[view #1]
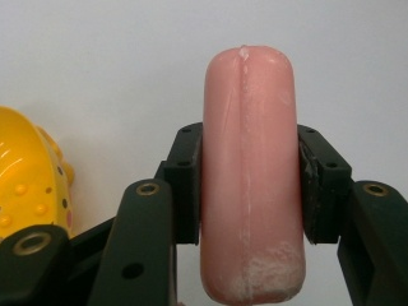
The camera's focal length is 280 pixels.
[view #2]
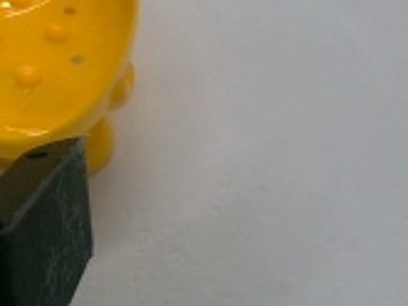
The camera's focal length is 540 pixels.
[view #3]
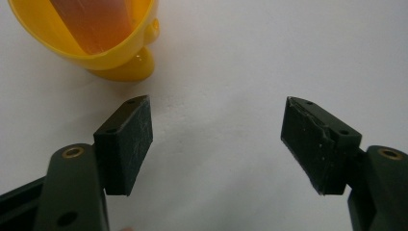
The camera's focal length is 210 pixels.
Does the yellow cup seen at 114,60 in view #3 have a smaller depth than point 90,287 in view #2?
Yes.
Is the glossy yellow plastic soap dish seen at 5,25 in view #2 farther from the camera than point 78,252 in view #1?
Yes.
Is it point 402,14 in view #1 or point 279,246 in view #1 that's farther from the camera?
Point 402,14 in view #1.
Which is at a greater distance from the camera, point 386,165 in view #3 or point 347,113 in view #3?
Point 347,113 in view #3.
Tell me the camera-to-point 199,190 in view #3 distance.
12.5 centimetres.
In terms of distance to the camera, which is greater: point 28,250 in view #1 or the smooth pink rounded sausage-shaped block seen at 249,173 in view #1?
The smooth pink rounded sausage-shaped block seen at 249,173 in view #1.
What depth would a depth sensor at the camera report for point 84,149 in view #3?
7.3 centimetres.
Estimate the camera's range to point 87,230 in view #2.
11.4 centimetres.
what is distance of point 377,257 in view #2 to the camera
18.8 centimetres.
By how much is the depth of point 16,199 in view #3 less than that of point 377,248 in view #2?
12.9 centimetres.
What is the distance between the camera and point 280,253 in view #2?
18.3 centimetres.
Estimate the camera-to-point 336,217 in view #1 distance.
7.8 centimetres.
